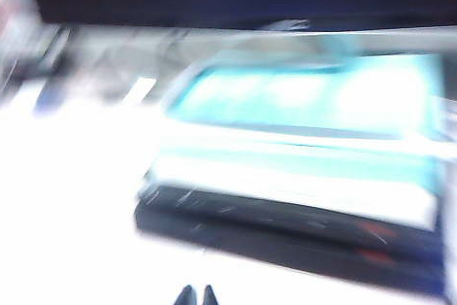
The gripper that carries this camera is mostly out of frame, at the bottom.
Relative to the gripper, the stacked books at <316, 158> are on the right.
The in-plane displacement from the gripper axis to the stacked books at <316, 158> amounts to 67 millimeters to the right and 146 millimeters down.
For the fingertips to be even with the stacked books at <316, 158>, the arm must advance 246 millimeters.
